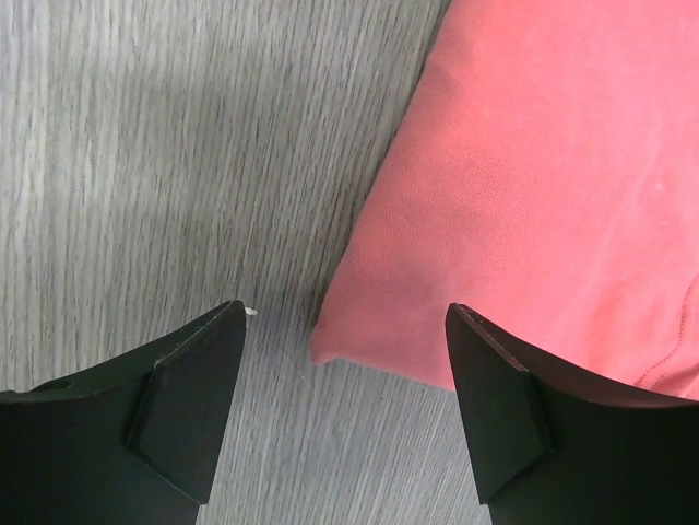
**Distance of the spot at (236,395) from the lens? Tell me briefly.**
17.3 cm from the camera.

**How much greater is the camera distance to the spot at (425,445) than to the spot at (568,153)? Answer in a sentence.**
It's 4.5 cm deeper.

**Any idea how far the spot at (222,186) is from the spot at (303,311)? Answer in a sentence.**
My estimate is 5.7 cm.

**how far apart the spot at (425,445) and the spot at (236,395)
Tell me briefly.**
Around 10.5 cm.

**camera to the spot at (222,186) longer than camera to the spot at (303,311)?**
No.

